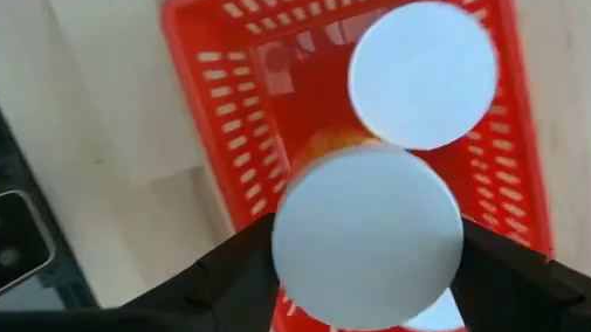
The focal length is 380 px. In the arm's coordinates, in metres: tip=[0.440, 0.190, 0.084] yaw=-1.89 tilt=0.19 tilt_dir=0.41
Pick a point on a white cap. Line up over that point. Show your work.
White cap: at (368, 237)
Going straight down, the gripper lands at: (365, 227)
Offset right in the picture ≈ 0.001 m
Offset up in the picture ≈ 0.007 m (measured parallel to the ground, though from here the point appears below the landing spot)
Picture right, in the arm's axes = (cos(yaw), sin(yaw)) = (cos(-1.89), sin(-1.89)) = (-0.314, -0.949)
Picture up, in the arm's axes = (-sin(yaw), cos(yaw)) = (0.949, -0.314)
Move = offset right * picture right + offset up * picture up = 0.001 * (-0.314, -0.949) + 0.007 * (0.949, -0.314) = (0.006, -0.003) m
New position = tip + move = (0.440, 0.190) + (0.006, -0.003) = (0.446, 0.187) m
Distance to move = sqrt(0.006^2 + (-0.003)^2) = 0.007 m
Lined up already (within 0.02 m)? 0.007 < 0.02, so yes
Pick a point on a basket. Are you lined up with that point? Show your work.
Basket: at (208, 103)
Going straight down, the gripper lands at: (365, 227)
Offset right in the picture ≈ -0.057 m
Offset up in the picture ≈ 0.033 m
Picture right, in the arm's axes = (cos(yaw), sin(yaw)) = (cos(-1.89), sin(-1.89)) = (-0.314, -0.949)
Picture up, in the arm's axes = (-sin(yaw), cos(yaw)) = (0.949, -0.314)
Move = offset right * picture right + offset up * picture up = -0.057 * (-0.314, -0.949) + 0.033 * (0.949, -0.314) = (0.049, 0.044) m
New position = tip + move = (0.440, 0.190) + (0.049, 0.044) = (0.489, 0.234) m
Distance to move = sqrt(0.049^2 + 0.044^2) = 0.066 m
Lined up (within 0.02 m)? 0.066 >= 0.02, so no
